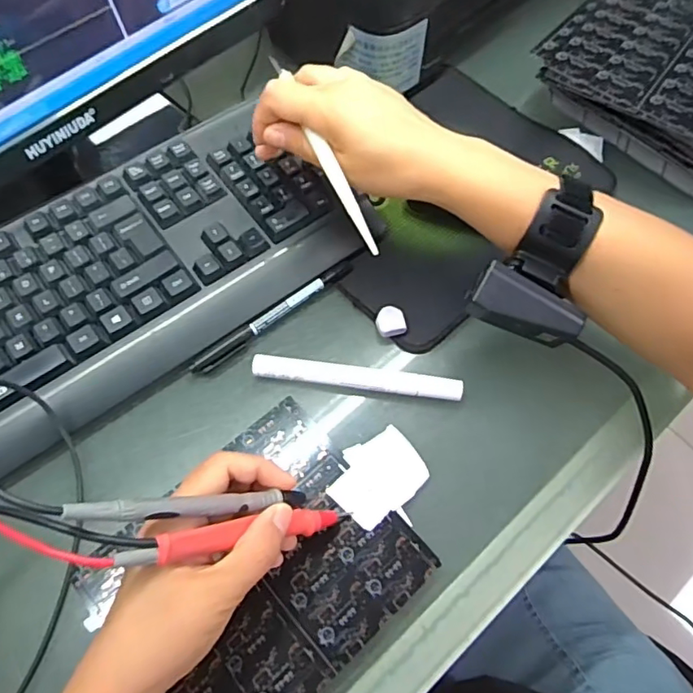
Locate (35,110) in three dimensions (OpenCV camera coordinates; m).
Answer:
(-0.213, -0.162, 0.383)

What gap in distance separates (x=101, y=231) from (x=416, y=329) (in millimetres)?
240

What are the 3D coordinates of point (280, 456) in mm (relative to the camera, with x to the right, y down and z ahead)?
(-43, 72, 363)

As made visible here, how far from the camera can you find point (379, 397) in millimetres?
386

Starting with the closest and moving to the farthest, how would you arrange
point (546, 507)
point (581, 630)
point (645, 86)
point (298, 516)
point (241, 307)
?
point (298, 516) < point (546, 507) < point (241, 307) < point (645, 86) < point (581, 630)

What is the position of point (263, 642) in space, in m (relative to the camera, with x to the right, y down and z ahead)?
(-0.047, 0.167, 0.316)

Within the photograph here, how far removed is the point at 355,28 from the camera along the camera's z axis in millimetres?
452

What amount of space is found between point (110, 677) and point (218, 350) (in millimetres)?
206

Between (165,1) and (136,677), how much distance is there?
0.43m

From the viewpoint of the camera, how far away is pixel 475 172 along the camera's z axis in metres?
0.34

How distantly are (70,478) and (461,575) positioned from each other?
0.25 m

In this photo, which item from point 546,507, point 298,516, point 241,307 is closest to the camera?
point 298,516

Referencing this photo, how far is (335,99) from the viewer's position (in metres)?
0.34

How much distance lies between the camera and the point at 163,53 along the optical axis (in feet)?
1.39

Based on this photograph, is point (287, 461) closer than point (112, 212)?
Yes

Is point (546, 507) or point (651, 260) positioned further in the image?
point (546, 507)

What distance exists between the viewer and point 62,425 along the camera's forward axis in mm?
362

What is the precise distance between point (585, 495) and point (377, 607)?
154 millimetres

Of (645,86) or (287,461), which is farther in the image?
(645,86)

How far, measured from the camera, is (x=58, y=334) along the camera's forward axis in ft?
1.23

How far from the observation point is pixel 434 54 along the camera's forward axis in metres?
0.51

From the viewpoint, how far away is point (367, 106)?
13.61 inches

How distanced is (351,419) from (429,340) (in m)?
0.08
